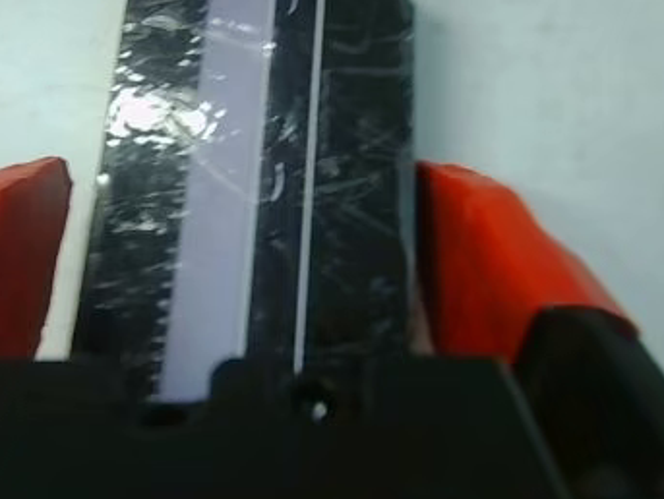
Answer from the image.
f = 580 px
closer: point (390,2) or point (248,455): point (248,455)
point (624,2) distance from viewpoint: 13.8 cm
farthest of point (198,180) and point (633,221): point (633,221)
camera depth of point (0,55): 13.8 cm
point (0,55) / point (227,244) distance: 9.4 cm
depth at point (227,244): 9.6 cm
